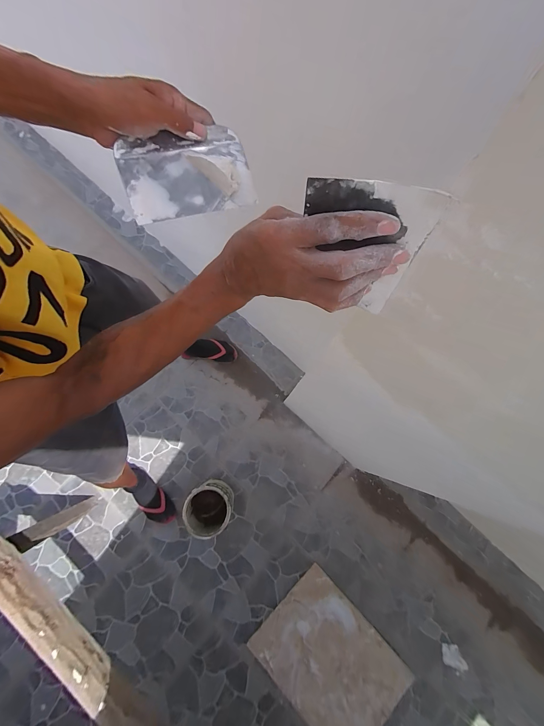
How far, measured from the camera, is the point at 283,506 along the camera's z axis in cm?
112.7

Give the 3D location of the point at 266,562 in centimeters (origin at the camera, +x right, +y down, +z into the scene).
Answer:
(-2.2, 75.0, 103.2)

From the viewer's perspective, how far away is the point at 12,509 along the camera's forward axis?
3.577ft

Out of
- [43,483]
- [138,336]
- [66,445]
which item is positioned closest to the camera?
[138,336]

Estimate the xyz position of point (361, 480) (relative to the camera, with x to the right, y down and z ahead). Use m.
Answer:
(0.368, 0.481, 1.124)

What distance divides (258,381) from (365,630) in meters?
0.964

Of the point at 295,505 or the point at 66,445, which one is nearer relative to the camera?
the point at 66,445

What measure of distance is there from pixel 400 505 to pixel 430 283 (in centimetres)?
115.1

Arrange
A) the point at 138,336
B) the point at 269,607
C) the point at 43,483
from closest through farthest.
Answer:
the point at 138,336 < the point at 269,607 < the point at 43,483

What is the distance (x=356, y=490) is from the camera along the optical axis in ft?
3.636

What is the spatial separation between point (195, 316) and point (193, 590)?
3.853 feet

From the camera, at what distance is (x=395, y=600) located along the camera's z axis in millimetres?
1008

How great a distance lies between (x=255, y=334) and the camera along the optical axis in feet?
4.072

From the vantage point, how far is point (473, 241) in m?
0.177

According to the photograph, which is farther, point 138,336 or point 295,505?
point 295,505

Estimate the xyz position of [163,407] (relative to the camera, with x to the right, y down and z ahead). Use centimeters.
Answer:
(-46.9, 19.3, 118.0)

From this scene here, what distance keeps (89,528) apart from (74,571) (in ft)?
0.542

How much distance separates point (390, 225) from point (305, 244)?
62 millimetres

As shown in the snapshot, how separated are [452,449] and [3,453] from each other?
1.126 meters

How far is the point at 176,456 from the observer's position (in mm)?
1133

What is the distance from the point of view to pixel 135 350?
29.7 centimetres

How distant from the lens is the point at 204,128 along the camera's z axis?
1.015 feet

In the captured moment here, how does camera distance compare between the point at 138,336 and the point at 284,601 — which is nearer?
the point at 138,336
